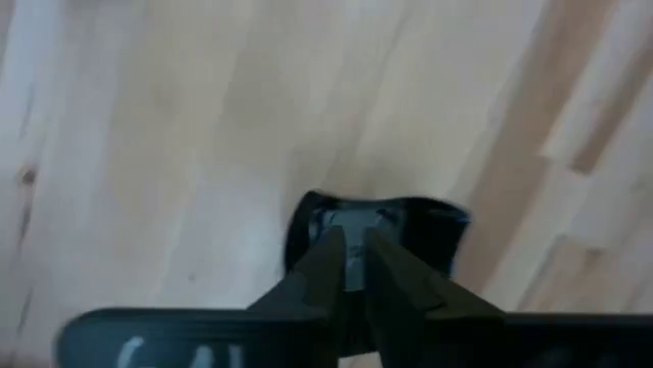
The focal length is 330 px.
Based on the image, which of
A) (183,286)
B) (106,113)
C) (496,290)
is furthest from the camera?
(496,290)

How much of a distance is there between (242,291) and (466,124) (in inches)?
6.12

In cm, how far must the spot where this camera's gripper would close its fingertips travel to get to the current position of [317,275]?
4.1

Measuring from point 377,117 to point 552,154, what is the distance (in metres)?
0.11

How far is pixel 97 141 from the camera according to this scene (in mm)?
153

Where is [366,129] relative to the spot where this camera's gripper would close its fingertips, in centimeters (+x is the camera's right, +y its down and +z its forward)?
(1.0, -4.9, 6.4)

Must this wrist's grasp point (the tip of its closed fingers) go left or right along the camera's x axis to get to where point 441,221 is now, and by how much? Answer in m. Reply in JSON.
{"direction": "right", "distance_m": 0.042}

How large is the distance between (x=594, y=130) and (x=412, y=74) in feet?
0.40

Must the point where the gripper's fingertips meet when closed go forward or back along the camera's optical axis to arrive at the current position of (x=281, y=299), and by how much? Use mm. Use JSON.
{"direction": "back", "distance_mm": 49}

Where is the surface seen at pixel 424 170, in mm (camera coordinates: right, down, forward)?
(54, -9, 185)

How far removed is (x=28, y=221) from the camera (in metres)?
0.16

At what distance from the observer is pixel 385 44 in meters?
0.17

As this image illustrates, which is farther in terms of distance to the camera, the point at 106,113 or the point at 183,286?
the point at 183,286

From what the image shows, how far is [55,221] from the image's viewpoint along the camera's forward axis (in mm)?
158

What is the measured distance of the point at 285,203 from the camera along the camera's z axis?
17.6 centimetres

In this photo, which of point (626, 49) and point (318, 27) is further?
point (626, 49)

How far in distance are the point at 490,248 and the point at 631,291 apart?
0.13 m

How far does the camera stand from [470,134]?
0.18m

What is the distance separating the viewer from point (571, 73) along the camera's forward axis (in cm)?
18.6

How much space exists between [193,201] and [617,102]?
9.85 inches

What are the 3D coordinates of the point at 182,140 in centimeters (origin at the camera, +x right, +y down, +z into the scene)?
(-7.1, -2.2, 15.9)

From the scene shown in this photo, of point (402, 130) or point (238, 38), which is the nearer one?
point (238, 38)

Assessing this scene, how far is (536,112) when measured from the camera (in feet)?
0.62

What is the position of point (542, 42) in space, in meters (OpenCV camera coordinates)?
(0.117, -0.079, 0.179)

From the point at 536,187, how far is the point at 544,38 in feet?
0.28

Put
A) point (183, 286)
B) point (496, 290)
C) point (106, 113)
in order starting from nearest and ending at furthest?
point (106, 113), point (183, 286), point (496, 290)

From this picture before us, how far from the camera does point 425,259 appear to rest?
0.16 metres
